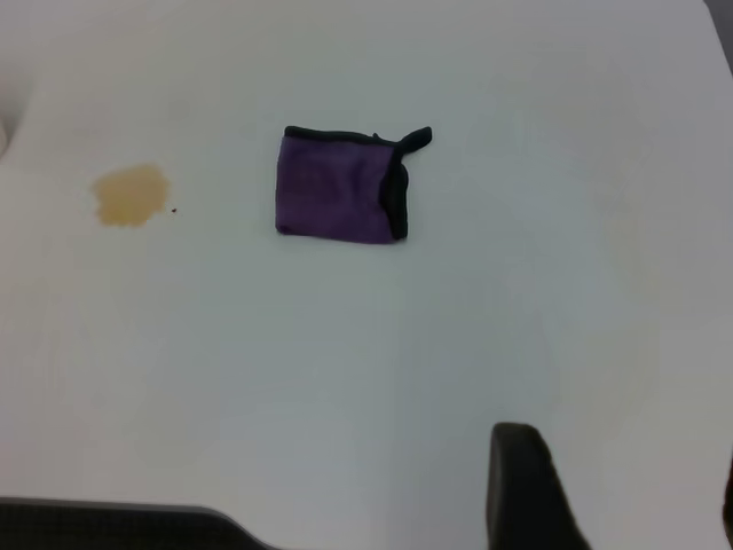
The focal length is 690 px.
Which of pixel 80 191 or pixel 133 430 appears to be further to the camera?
pixel 80 191

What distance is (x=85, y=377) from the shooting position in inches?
20.42

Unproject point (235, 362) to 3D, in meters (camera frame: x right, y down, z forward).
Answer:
(-0.094, 0.062, 0.526)

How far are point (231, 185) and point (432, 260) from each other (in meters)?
0.188

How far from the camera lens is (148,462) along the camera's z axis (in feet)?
1.597

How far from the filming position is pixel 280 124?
2.130 ft

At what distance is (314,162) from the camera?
24.22 inches

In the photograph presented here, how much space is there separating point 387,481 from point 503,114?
36.6cm

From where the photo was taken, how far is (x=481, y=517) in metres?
0.472

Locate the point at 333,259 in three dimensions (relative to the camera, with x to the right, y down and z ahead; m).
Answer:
(-0.022, -0.018, 0.575)

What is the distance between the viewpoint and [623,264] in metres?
0.577

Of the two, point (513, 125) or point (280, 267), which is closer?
point (280, 267)

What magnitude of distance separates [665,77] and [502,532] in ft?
2.299

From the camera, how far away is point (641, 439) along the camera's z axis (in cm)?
50.1

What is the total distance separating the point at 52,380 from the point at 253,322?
0.151 m

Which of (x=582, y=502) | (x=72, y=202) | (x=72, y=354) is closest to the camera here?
(x=582, y=502)

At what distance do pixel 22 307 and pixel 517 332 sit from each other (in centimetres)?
38.5

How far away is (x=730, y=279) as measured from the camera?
22.53 inches

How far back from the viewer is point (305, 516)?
0.470 m

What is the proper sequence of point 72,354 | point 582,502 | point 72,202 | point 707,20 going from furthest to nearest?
point 707,20, point 72,202, point 72,354, point 582,502

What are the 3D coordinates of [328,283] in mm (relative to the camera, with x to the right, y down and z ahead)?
(-26, 2, 563)

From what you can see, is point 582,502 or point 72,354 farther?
point 72,354

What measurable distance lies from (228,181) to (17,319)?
202 millimetres
